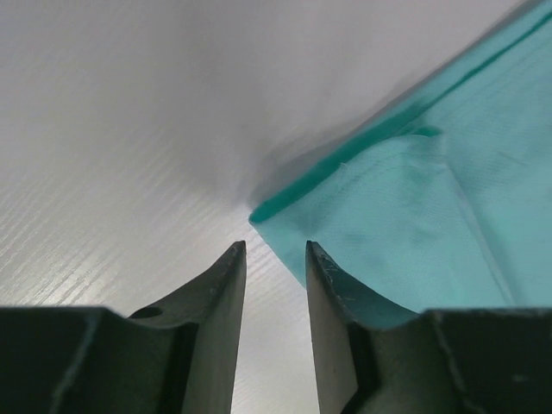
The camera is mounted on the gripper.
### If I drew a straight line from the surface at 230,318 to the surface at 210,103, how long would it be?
0.090 m

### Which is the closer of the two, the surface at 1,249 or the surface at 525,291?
the surface at 1,249

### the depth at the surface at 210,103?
0.145 m

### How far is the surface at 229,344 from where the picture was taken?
0.111 m

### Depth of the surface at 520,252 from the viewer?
0.196 m

